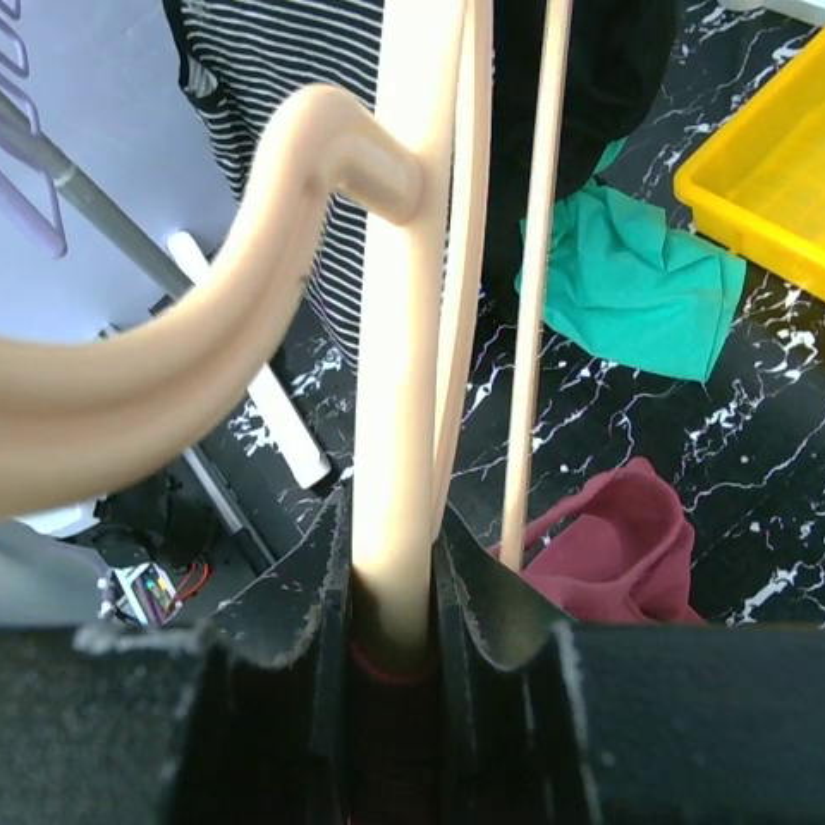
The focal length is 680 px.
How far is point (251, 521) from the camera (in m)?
0.605
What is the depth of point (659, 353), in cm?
51.9
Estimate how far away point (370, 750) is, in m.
0.099
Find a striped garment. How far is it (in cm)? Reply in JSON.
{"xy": [248, 52], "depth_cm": 49.2}
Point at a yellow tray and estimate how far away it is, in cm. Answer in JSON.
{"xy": [779, 188], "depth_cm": 53.9}
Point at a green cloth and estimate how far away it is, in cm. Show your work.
Position in the image: (645, 293)
Edge pixels: (604, 356), (664, 214)
Apparent span = √((664 − 604)² + (356 − 214)²) = 154 px
Physical span ≈ 12.7 cm
Distance from the camera = focal length × physical span ÷ apparent span = 680 × 12.7 ÷ 154 = 56.1 cm
